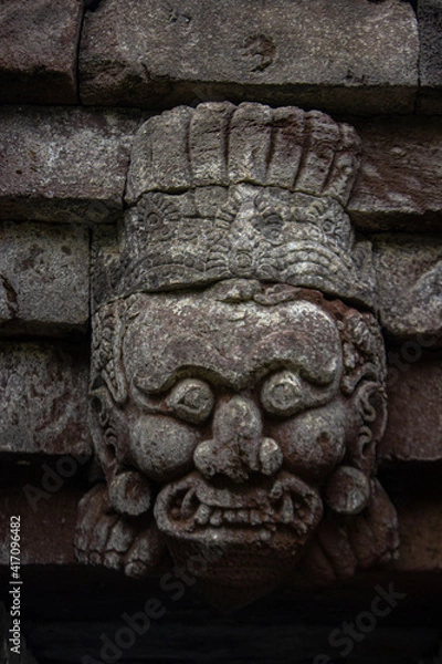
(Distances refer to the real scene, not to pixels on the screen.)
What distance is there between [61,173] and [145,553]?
958 millimetres

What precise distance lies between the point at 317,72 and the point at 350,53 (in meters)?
0.11

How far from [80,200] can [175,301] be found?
42cm

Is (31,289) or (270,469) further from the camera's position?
(31,289)

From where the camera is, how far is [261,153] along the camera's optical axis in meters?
2.25

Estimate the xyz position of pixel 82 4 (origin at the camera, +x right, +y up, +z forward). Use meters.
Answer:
(-0.37, 0.87, 2.55)

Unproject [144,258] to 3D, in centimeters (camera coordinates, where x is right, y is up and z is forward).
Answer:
(-18, 17, 223)

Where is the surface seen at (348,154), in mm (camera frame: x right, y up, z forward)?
(310, 431, 2328)

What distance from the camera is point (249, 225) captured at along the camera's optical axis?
7.14ft

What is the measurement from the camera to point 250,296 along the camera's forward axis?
2092 millimetres

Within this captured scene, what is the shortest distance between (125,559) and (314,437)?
0.53m

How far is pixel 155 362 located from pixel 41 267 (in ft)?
1.70

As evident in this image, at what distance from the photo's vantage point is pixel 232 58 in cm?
244

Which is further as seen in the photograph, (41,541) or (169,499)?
(41,541)

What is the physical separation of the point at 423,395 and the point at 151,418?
721 millimetres

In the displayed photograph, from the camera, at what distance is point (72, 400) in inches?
93.8

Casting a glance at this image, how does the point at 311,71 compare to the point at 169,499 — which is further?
the point at 311,71

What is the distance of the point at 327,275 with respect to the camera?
218 cm

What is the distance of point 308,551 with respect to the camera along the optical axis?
2.15 meters

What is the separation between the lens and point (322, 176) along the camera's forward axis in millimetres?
2285

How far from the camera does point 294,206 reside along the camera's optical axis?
7.32ft
